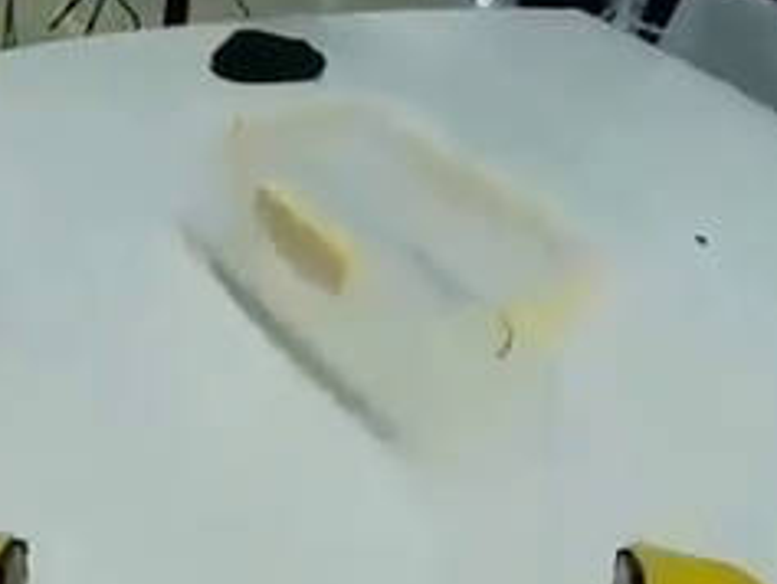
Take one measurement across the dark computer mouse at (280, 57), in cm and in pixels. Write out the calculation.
Actual size ≈ 10.1 cm
Opposite edges: (211, 57), (322, 57)
Apparent size = 322 - 211 = 111 px
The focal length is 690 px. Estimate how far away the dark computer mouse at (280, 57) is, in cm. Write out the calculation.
Distance = focal length × actual size / apparent size = 690 × 10.1 / 111 = 62.8 cm
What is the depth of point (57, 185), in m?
0.408
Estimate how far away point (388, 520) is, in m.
0.249
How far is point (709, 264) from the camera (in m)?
0.453
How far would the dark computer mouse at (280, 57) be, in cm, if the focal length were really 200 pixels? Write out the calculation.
Distance = focal length × actual size / apparent size = 200 × 10.1 / 111 = 18.2 cm
